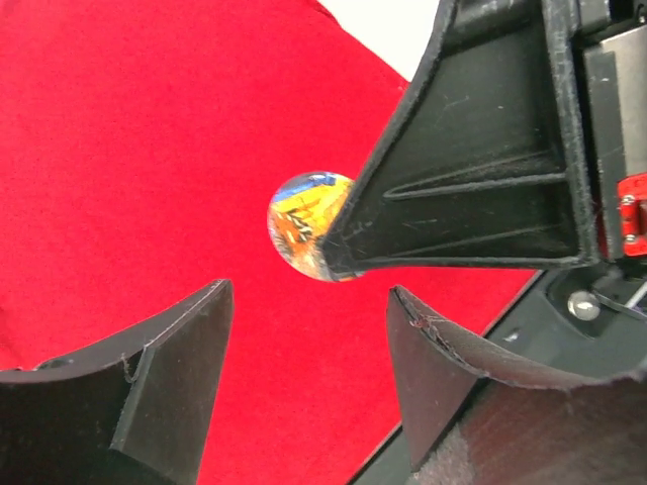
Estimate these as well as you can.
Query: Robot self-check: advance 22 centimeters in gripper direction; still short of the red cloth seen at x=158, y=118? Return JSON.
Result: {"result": true}
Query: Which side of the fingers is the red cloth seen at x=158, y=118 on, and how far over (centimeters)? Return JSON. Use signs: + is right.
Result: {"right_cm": -16.9}
